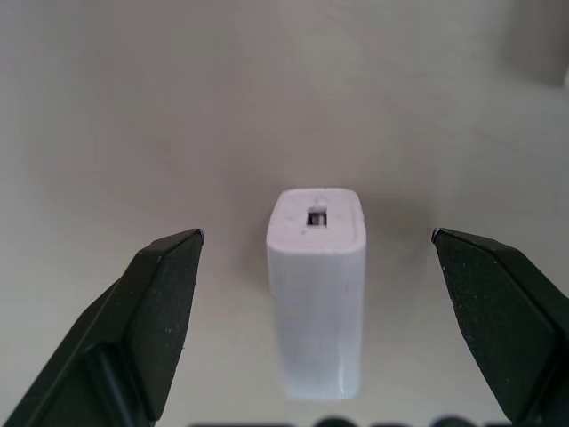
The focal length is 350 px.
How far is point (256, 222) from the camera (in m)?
0.110
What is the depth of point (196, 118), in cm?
9.7
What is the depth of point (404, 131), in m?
0.094
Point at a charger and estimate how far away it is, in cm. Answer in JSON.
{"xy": [316, 284], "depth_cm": 8.0}
